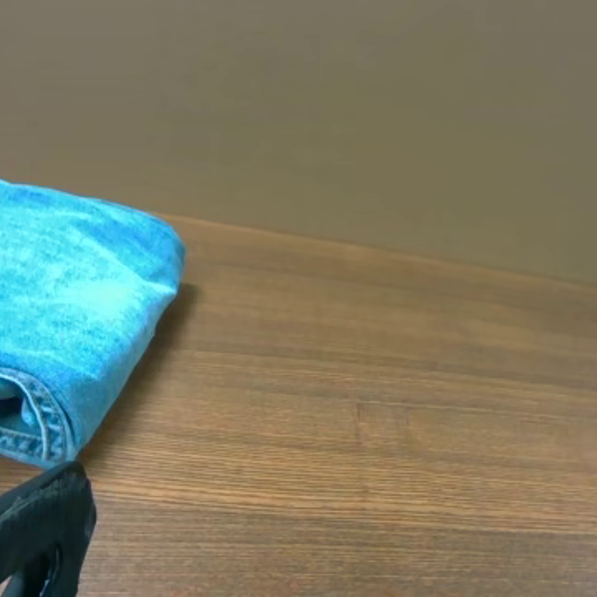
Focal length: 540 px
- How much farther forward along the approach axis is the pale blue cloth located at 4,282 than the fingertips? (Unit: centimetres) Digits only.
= 23.3
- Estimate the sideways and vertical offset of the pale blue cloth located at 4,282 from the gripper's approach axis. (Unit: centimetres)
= left: 22.1 / down: 6.5
